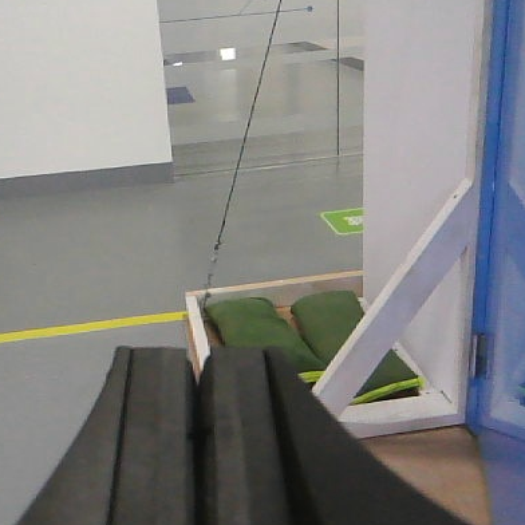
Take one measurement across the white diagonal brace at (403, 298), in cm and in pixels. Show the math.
True span: about 8.2 cm
Opposite edges: (386, 286), (418, 309)
Span in pixels = sqrt((418 - 386)^2 + (309 - 286)^2) = 39 px
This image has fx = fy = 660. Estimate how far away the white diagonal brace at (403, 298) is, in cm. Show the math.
Depth = focal length * true span / span in pixels = 660 * 8.2 / 39 = 138.8 cm
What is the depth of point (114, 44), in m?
3.182
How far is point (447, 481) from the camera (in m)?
1.305
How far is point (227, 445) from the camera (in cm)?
9.1
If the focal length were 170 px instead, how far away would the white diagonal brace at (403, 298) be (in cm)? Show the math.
Depth = focal length * true span / span in pixels = 170 * 8.2 / 39 = 35.7 cm
